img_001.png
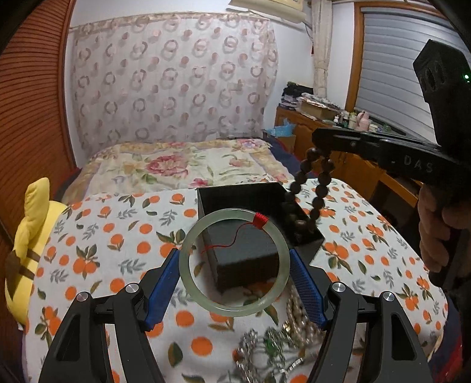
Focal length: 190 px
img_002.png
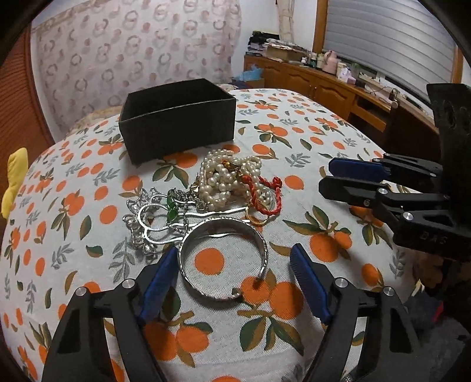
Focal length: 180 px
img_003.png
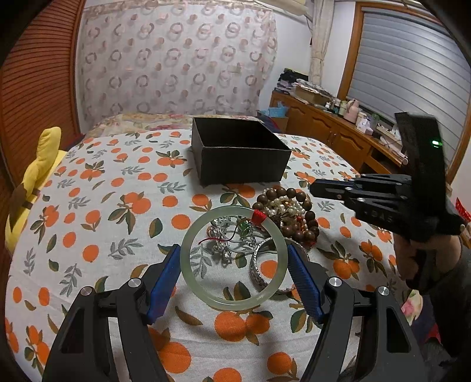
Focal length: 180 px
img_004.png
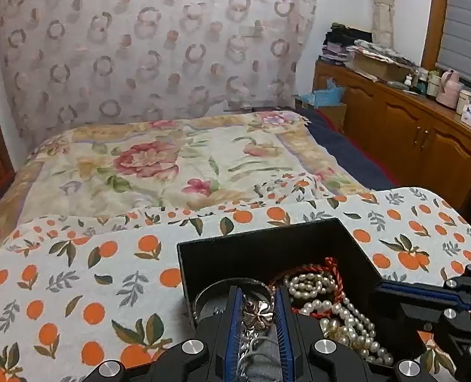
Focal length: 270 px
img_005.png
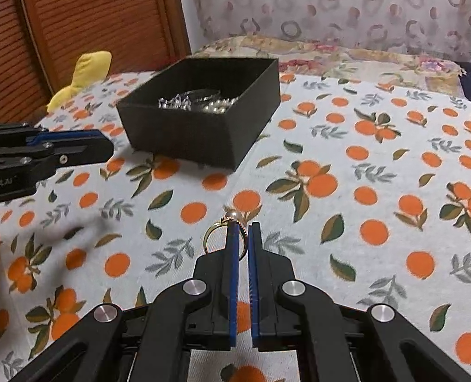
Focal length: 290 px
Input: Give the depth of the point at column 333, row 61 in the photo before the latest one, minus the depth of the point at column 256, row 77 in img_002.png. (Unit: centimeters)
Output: 27.2 centimeters
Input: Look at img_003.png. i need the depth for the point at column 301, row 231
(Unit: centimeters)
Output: 18.8 centimeters
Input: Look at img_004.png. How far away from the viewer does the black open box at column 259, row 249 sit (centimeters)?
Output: 20.2 centimeters
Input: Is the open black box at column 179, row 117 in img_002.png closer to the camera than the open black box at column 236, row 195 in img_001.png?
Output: yes
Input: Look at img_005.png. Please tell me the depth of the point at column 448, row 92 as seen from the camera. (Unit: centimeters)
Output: 81.3 centimeters
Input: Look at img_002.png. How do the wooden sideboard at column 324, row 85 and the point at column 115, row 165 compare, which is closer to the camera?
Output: the point at column 115, row 165
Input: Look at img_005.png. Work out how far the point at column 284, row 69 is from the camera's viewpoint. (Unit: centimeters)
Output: 112.9 centimeters
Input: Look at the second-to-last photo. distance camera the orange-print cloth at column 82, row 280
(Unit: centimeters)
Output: 21.7 centimeters
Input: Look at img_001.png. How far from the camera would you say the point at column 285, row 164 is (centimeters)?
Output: 118.7 centimeters
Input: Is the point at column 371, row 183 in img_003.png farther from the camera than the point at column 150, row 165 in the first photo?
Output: no
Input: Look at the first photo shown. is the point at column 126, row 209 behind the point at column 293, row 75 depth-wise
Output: no
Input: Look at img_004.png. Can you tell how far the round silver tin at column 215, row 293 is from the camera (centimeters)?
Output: 20.6 centimeters
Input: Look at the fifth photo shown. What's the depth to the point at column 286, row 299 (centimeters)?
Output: 7.8 centimeters
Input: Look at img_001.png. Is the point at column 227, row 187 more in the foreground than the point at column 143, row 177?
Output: yes
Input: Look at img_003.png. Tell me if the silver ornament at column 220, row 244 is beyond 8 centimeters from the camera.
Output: yes
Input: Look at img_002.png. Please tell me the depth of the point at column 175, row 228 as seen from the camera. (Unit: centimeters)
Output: 13.6 centimeters
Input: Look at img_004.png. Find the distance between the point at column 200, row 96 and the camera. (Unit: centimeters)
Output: 195.3 centimeters
